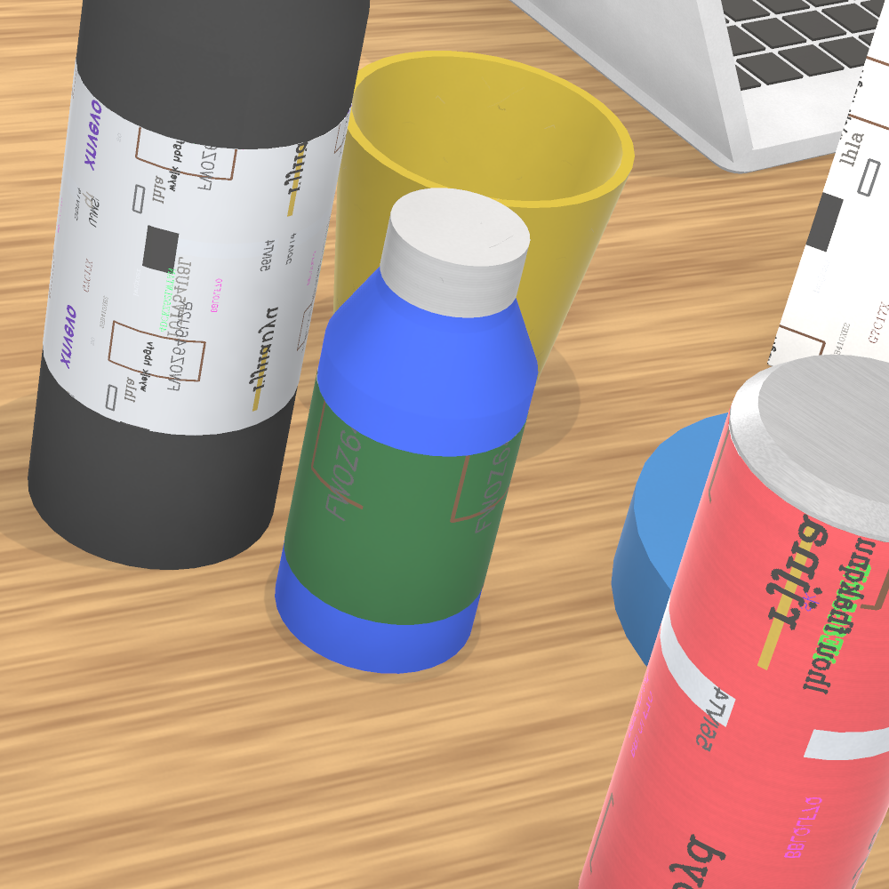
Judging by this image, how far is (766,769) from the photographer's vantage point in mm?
465

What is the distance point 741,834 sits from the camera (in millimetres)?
475

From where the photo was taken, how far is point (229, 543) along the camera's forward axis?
23.37 inches

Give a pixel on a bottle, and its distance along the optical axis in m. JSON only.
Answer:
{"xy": [411, 440], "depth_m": 0.536}

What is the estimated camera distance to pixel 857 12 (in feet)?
2.869

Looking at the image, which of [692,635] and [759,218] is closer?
[692,635]

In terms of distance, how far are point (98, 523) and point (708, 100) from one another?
27.5 cm

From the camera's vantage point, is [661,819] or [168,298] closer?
[661,819]

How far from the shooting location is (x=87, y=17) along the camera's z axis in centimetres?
52.5

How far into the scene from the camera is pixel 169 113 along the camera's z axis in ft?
1.698

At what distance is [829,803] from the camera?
47.0 centimetres

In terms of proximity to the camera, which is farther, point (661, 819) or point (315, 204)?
point (315, 204)

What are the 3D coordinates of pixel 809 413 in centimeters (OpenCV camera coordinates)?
(6.5, -0.5, 44.9)

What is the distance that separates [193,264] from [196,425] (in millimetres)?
43

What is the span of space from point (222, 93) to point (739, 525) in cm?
14.6

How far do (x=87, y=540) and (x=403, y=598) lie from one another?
0.079 m

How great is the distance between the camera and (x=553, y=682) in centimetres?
58.4

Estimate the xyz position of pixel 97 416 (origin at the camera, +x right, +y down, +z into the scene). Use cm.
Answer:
(-7.8, -0.6, 56.7)
